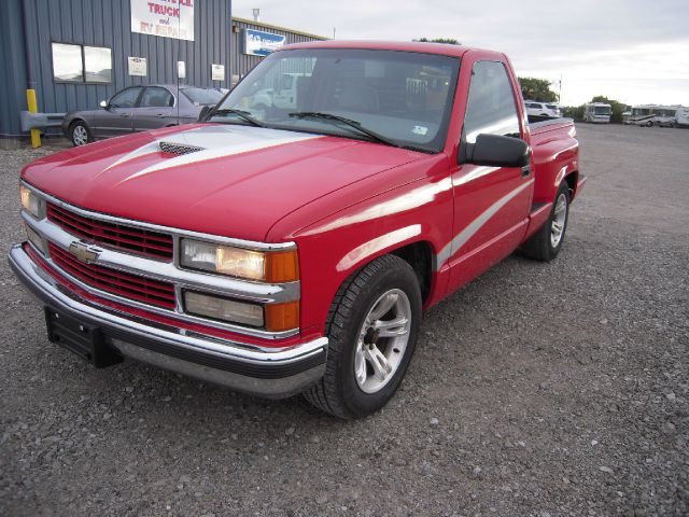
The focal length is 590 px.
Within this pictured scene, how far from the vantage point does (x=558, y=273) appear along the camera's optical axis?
557cm

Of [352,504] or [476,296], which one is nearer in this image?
[352,504]

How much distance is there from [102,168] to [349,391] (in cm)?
154

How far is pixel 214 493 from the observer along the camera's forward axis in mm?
2418

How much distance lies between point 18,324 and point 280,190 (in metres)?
2.38

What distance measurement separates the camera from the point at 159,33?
51.9ft

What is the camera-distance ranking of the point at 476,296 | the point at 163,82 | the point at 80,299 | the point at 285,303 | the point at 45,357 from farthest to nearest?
the point at 163,82 → the point at 476,296 → the point at 45,357 → the point at 80,299 → the point at 285,303

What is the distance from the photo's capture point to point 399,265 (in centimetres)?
281

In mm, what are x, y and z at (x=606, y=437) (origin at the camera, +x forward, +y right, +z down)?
(2939, 1302, 890)

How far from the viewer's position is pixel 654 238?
7234mm

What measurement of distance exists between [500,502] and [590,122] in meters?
53.6

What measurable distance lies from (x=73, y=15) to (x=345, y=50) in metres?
12.4

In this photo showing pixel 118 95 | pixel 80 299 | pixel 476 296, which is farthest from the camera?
pixel 118 95

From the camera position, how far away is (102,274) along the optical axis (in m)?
2.56

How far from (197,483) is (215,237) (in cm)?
106

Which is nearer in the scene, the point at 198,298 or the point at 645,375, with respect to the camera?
the point at 198,298

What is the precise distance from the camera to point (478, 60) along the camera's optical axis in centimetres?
380

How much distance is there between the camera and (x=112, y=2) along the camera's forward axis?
570 inches

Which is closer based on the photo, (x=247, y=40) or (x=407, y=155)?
(x=407, y=155)

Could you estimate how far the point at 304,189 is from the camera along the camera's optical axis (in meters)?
2.45

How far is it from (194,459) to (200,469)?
8 centimetres

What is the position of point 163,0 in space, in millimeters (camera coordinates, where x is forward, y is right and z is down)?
(15617, -4786, -6802)

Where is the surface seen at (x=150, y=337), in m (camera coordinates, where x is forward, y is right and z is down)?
(2.39, -0.78, 0.32)
